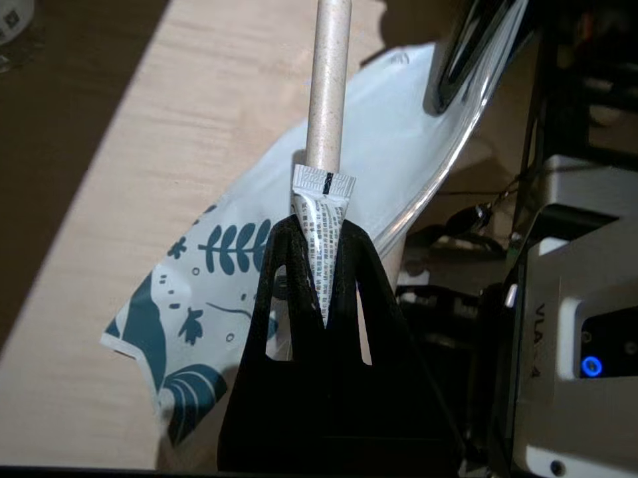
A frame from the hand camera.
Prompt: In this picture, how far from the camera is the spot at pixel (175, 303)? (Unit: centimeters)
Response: I'd say 23.8 centimetres.

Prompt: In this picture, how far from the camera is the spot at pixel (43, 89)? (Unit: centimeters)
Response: I'd say 27.4 centimetres.

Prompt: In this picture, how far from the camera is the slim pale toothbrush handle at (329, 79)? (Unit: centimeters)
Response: I'd say 12.3 centimetres.

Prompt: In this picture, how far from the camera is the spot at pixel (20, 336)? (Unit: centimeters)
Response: I'd say 22.3 centimetres.

